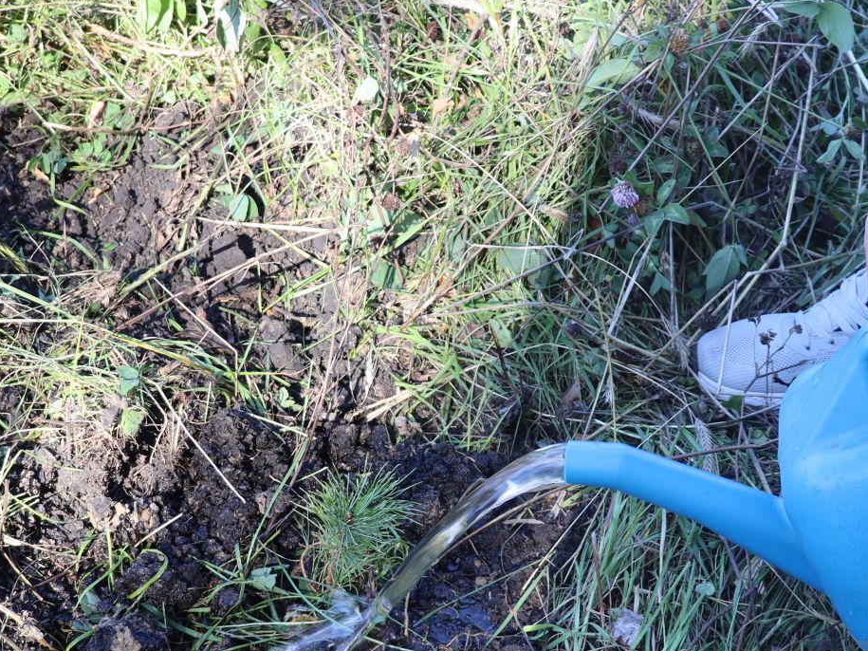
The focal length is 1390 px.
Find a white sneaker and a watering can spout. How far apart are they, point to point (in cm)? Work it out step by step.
White sneaker: at (811, 342), depth ≈ 114.5 cm
Watering can spout: at (693, 500), depth ≈ 96.6 cm
Offset across the image ≈ 18.9 cm
Depth offset = 114.5 − 96.6 = 17.9 cm
Distance = √(offset across the image² + depth offset²) = √(18.9² + 17.9²) = 26.0 cm
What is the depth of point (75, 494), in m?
1.139
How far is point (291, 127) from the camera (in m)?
1.292
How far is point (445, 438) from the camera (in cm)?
119.9
